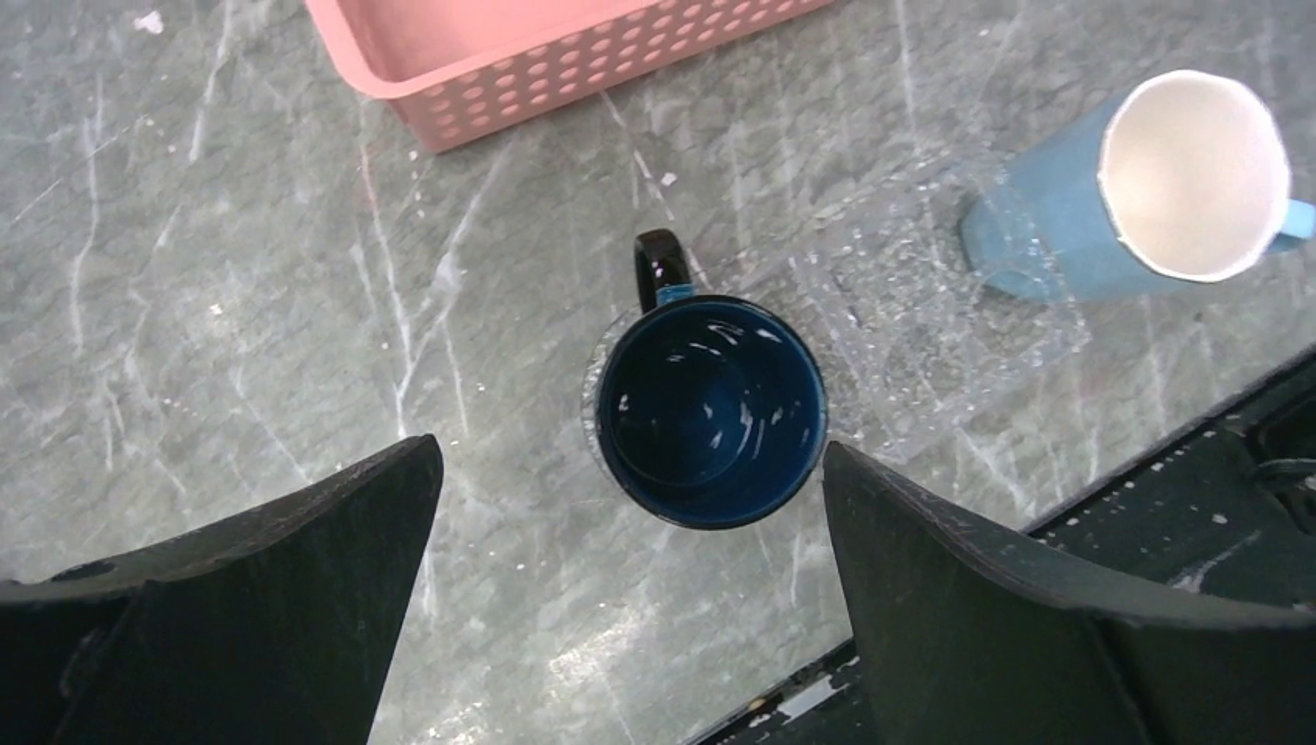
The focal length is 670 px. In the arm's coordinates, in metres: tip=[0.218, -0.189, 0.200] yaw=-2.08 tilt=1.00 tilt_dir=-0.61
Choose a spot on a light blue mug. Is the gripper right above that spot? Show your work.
Light blue mug: at (1153, 205)
Going straight down, the gripper lands at: (598, 451)
Error right in the image ≈ 0.258 m
Error up in the image ≈ 0.115 m
Image right, in the arm's axes = (cos(yaw), sin(yaw)) = (cos(-2.08), sin(-2.08)) = (-0.487, -0.873)
Image up, in the arm's axes = (-sin(yaw), cos(yaw)) = (0.873, -0.487)
Move = error right × image right + error up × image up = 0.258 × (-0.487, -0.873) + 0.115 × (0.873, -0.487) = (-0.025, -0.281) m
New position = tip + move = (0.218, -0.189) + (-0.025, -0.281) = (0.193, -0.470) m
Distance to move = √((-0.025)² + (-0.281)²) = 0.282 m
Lined up (within 0.02 m)? 0.282 ≥ 0.02, so no
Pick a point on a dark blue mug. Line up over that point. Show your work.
Dark blue mug: at (709, 404)
Going straight down, the gripper lands at: (598, 451)
Error right in the image ≈ 0.060 m
Error up in the image ≈ 0.023 m
Image right, in the arm's axes = (cos(yaw), sin(yaw)) = (cos(-2.08), sin(-2.08)) = (-0.487, -0.873)
Image up, in the arm's axes = (-sin(yaw), cos(yaw)) = (0.873, -0.487)
Move = error right × image right + error up × image up = 0.060 × (-0.487, -0.873) + 0.023 × (0.873, -0.487) = (-0.009, -0.064) m
New position = tip + move = (0.218, -0.189) + (-0.009, -0.064) = (0.209, -0.253) m
Distance to move = √((-0.009)² + (-0.064)²) = 0.065 m
Lined up to begin with (within 0.02 m)? 0.065 ≥ 0.02, so no
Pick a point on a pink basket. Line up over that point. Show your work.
Pink basket: at (472, 62)
Going straight down, the gripper lands at: (598, 451)
Error right in the image ≈ -0.051 m
Error up in the image ≈ 0.147 m
Image right, in the arm's axes = (cos(yaw), sin(yaw)) = (cos(-2.08), sin(-2.08)) = (-0.487, -0.873)
Image up, in the arm's axes = (-sin(yaw), cos(yaw)) = (0.873, -0.487)
Move = error right × image right + error up × image up = -0.051 × (-0.487, -0.873) + 0.147 × (0.873, -0.487) = (0.153, -0.027) m
New position = tip + move = (0.218, -0.189) + (0.153, -0.027) = (0.371, -0.216) m
Distance to move = √(0.153² + (-0.027)²) = 0.155 m
Lined up to begin with (within 0.02 m)? 0.155 ≥ 0.02, so no
